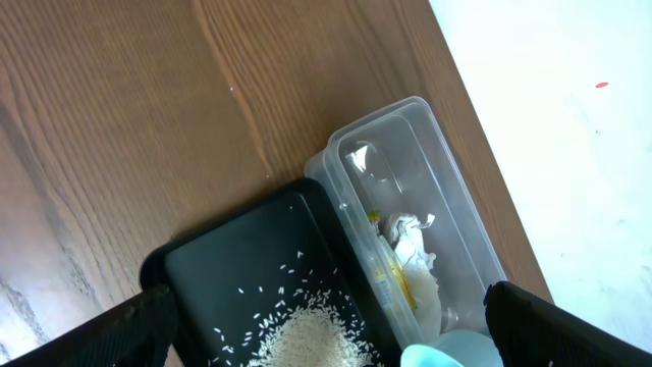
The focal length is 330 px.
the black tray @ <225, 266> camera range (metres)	0.334
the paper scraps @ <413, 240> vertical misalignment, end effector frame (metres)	down 0.158
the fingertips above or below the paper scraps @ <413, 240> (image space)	below
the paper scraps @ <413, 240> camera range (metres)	0.389
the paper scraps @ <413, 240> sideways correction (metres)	right 0.099
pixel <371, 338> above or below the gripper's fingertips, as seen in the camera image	below
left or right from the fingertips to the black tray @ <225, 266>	left
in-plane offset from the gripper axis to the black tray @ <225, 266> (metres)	left 0.104, down 0.150
